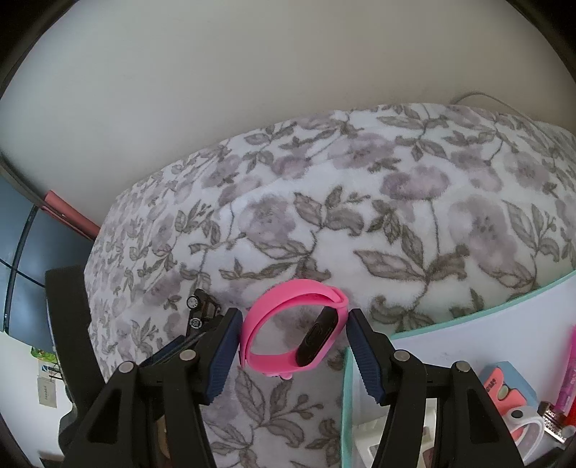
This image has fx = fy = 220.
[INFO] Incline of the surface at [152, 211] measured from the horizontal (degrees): 0 degrees
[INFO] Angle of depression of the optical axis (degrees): 52 degrees
